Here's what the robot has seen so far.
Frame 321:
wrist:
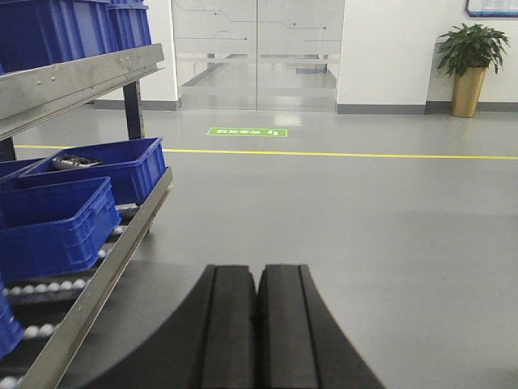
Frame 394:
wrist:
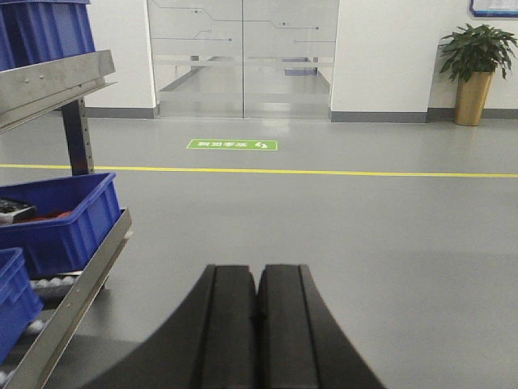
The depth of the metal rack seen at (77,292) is 1.03 m.
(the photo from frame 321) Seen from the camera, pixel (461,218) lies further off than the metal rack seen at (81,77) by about 1.16 m.
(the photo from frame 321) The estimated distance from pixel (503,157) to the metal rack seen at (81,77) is 3.17 m.
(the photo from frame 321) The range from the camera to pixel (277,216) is 2.19 m.
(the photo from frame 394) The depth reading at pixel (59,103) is 0.95 m.
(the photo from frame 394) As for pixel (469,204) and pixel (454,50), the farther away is pixel (454,50).
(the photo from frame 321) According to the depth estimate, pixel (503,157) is 3.10 m from the camera.
